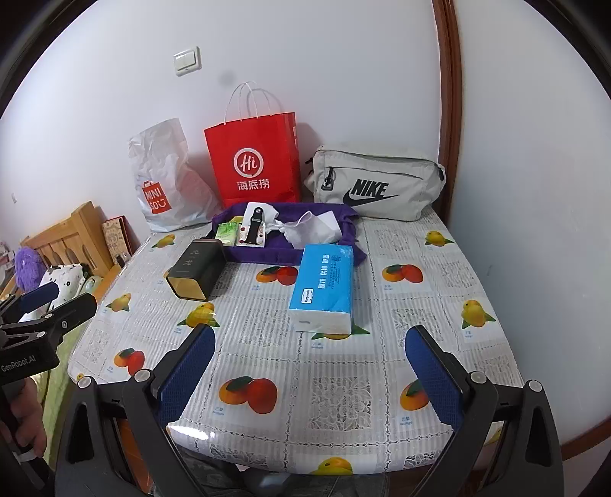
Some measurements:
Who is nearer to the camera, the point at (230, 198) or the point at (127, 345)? the point at (127, 345)
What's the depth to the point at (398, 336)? 32.8cm
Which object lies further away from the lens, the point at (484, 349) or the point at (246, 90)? the point at (246, 90)
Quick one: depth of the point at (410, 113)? 58.4cm
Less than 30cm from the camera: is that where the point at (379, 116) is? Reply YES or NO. NO
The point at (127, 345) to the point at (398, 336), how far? 48.9cm
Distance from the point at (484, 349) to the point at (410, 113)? 67.6cm
